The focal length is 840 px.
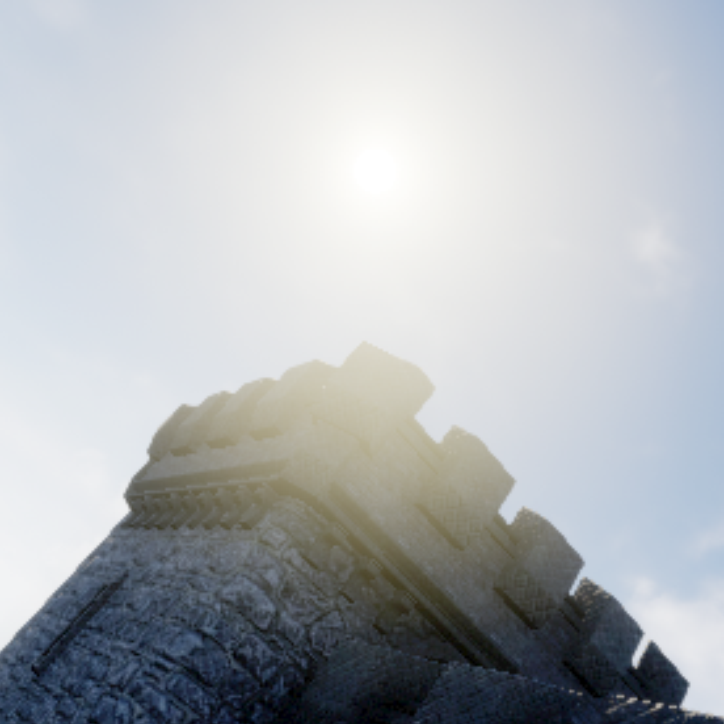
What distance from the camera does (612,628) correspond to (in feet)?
57.5

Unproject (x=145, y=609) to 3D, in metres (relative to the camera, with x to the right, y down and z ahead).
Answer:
(-4.13, 4.89, 16.30)

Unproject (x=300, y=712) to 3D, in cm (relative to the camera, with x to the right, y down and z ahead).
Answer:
(-95, 564, 1305)

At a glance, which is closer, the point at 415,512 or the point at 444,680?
the point at 444,680

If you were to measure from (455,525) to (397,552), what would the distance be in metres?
1.27

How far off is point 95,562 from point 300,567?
9069mm

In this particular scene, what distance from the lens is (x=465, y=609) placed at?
16.2m

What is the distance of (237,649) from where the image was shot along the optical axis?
1423cm

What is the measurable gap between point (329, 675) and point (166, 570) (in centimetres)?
546

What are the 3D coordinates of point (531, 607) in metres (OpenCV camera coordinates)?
(3.51, 5.12, 16.64)

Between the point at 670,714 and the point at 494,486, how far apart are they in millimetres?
8508

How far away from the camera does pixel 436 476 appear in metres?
16.3

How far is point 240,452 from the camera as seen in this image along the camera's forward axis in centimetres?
1864

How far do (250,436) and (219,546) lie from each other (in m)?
3.44

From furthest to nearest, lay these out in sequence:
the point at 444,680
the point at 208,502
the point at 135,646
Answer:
the point at 208,502, the point at 135,646, the point at 444,680

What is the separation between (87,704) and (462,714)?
752cm

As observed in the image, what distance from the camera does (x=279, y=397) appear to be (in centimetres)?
1777

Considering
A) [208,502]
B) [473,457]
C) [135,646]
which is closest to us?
[135,646]

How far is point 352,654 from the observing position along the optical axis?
43.2 ft

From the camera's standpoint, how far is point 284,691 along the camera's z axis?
1452cm

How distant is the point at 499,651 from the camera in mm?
16405

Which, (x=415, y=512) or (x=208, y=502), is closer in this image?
(x=415, y=512)
